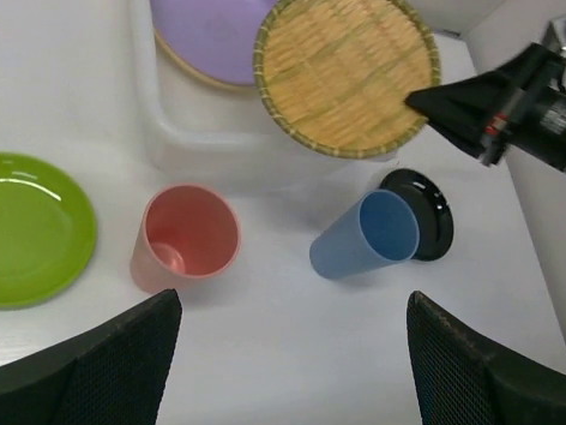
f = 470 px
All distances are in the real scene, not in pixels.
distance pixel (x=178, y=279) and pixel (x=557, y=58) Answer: Somewhere around 0.37 m.
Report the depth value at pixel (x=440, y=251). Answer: That's 0.71 m.
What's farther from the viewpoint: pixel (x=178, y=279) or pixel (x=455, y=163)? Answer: Pixel (x=455, y=163), by depth.
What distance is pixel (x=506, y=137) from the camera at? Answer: Depth: 0.41 m.
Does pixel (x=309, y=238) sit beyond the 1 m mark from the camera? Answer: no
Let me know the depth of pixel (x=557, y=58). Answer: It's about 0.40 m away.
